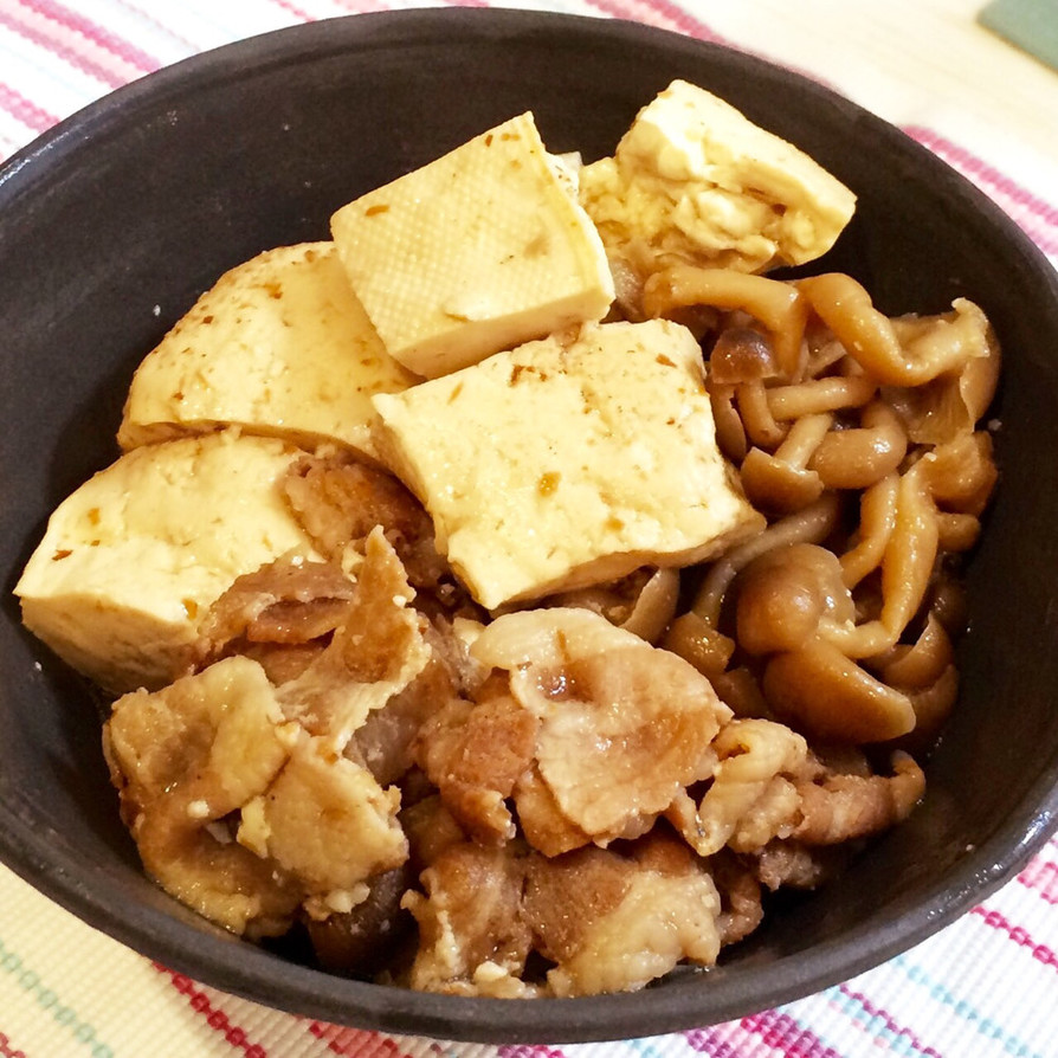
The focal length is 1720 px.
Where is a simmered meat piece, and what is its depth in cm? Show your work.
Pixel: (205, 787)
Edges: (181, 681), (236, 931)
Apparent size = √((236 - 181)² + (931 - 681)²) = 256 px
True size ≈ 3.5 cm
Distance from the camera = focal length · true size / apparent size = 1720 · 3.5 / 256 = 23.5 cm
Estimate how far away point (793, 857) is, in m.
0.244
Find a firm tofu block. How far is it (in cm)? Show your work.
Pixel: (569, 462)
Edges: (395, 469), (718, 455)
Apparent size = √((718 - 395)² + (469 - 455)²) = 323 px
True size ≈ 4.9 cm
Distance from the camera = focal length · true size / apparent size = 1720 · 4.9 / 323 = 26.1 cm
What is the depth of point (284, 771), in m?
0.231
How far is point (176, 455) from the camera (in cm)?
27.8
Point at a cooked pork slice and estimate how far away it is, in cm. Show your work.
Pixel: (620, 915)
Edges: (533, 927), (720, 901)
Apparent size = √((720 - 533)² + (927 - 901)²) = 189 px
True size ≈ 2.5 cm
Distance from the camera = focal length · true size / apparent size = 1720 · 2.5 / 189 = 22.8 cm
